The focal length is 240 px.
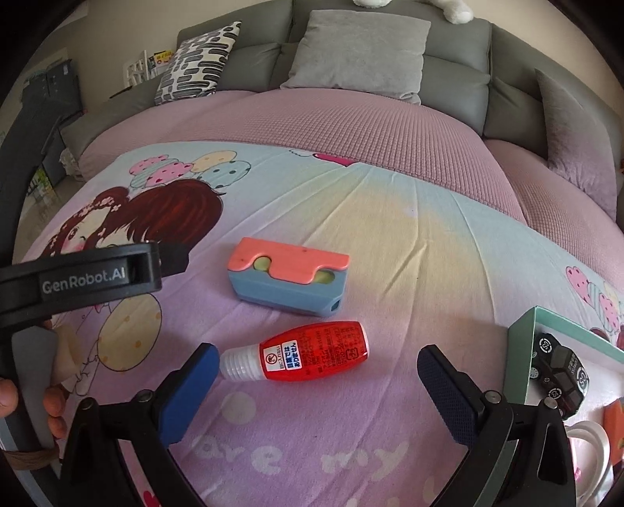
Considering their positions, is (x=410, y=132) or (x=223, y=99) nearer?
(x=410, y=132)

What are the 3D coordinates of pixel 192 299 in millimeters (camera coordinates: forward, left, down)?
(141, 81, 16)

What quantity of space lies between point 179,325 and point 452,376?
0.149 m

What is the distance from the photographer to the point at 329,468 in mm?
89

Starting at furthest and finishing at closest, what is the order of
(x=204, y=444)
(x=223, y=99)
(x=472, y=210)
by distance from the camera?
(x=223, y=99) > (x=472, y=210) > (x=204, y=444)

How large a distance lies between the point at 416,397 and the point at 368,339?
0.043 metres

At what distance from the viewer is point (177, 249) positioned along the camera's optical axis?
0.127 m

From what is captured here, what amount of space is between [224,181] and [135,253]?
175mm

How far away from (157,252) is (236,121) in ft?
1.409

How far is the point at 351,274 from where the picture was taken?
0.153 metres

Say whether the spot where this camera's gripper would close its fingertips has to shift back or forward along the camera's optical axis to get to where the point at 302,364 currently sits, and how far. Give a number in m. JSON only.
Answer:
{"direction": "back", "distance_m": 0.022}

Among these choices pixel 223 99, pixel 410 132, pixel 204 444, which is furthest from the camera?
pixel 223 99

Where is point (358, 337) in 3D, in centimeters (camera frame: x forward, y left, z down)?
(11.2, -2.0, 3.0)

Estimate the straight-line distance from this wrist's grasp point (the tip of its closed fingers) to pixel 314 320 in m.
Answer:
0.013

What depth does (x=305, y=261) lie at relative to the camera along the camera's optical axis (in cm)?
13.7

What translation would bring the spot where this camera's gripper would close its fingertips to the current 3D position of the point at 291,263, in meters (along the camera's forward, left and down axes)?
(0.007, 0.015, -0.044)

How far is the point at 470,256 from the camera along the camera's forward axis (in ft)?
0.531

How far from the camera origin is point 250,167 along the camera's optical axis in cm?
23.2

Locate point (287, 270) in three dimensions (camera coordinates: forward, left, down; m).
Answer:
(0.133, 0.016, -0.003)

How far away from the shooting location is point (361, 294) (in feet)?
0.475

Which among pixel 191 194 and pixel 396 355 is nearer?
pixel 396 355

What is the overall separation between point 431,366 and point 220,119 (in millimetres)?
542

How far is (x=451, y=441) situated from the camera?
0.091 metres

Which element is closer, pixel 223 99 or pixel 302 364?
pixel 302 364

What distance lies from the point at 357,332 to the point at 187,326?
102 millimetres

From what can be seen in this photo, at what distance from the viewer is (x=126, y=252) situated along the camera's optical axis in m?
0.064

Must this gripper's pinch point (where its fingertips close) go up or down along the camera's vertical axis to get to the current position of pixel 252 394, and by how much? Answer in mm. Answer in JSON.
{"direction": "down", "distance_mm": 25}
